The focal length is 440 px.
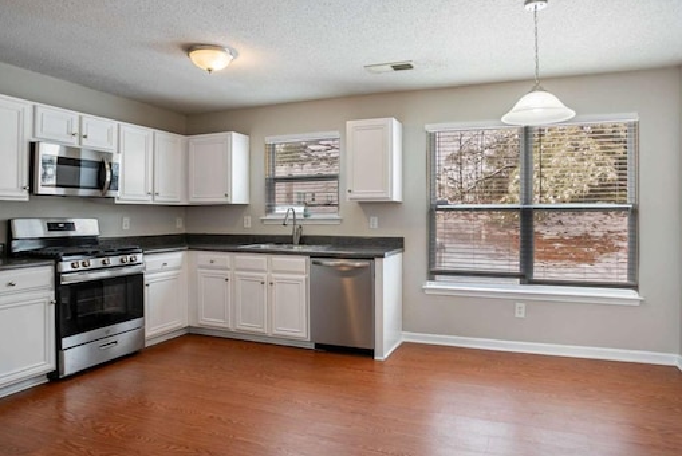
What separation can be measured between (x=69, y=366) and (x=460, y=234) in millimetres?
3333

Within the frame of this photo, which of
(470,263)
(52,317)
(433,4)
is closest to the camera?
(433,4)

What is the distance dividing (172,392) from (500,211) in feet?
9.89

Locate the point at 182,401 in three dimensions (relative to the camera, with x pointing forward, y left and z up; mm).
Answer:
(2985, 1022, -1122)

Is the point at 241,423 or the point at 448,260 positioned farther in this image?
the point at 448,260

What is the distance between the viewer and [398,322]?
4.17 m

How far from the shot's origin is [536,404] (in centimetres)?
283

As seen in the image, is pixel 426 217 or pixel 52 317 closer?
pixel 52 317

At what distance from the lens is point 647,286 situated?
3520mm

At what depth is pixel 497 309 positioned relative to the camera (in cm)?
393

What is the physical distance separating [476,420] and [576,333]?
1629 millimetres

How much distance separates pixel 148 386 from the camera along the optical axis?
128 inches

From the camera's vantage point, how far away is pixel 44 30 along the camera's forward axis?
2891 mm

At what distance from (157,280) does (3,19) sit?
2.33 m

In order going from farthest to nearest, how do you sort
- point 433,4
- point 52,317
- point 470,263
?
point 470,263 > point 52,317 > point 433,4

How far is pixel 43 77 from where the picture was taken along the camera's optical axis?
3.83m

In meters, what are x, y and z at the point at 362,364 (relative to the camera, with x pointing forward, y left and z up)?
(3.67, -0.18, -1.11)

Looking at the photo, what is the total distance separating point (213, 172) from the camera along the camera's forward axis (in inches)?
189

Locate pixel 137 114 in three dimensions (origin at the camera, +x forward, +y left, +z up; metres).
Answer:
(4.69, 2.13, 1.20)

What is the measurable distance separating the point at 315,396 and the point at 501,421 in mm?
1191

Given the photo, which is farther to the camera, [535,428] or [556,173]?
[556,173]

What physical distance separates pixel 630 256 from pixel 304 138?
3.23 metres

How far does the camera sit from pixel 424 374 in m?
3.38
